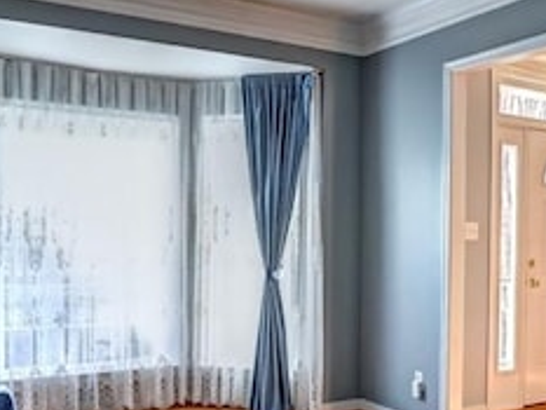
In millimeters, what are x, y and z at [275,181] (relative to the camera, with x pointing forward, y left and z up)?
(4870, -34, 155)

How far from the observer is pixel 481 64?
3994mm

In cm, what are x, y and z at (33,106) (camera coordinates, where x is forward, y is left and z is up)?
(471, 156, 63)

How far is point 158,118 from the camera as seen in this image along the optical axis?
5.09m

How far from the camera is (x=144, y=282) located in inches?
197

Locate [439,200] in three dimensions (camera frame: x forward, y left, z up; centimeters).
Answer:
(426, -107, 2)

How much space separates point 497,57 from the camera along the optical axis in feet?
12.6

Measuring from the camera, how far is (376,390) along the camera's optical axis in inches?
187

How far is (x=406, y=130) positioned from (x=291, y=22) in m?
1.05

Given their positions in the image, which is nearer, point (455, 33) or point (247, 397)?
point (455, 33)

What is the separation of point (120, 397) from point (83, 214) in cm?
132

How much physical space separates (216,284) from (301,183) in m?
0.99

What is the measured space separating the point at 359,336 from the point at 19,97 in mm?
2829

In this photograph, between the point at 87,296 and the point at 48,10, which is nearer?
the point at 48,10

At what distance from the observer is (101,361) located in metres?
4.86

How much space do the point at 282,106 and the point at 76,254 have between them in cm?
176

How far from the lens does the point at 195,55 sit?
4477 millimetres

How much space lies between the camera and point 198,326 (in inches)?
200

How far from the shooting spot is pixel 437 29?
4.28 metres

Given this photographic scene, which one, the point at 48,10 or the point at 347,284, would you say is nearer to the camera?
the point at 48,10

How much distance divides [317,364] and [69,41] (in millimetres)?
2616
